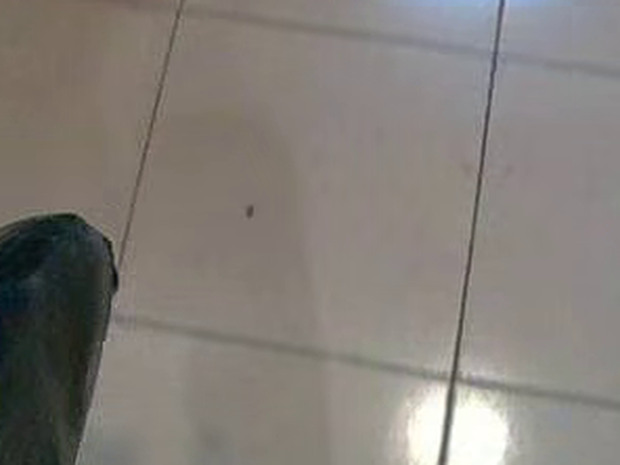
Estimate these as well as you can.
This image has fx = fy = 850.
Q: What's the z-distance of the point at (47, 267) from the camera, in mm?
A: roughly 82 millimeters
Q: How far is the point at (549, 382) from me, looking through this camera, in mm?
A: roughly 716 millimeters
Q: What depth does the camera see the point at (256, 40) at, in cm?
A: roughly 80.4 centimeters
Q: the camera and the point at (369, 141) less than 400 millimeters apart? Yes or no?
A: no
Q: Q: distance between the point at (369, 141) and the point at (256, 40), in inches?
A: roughly 5.8 inches
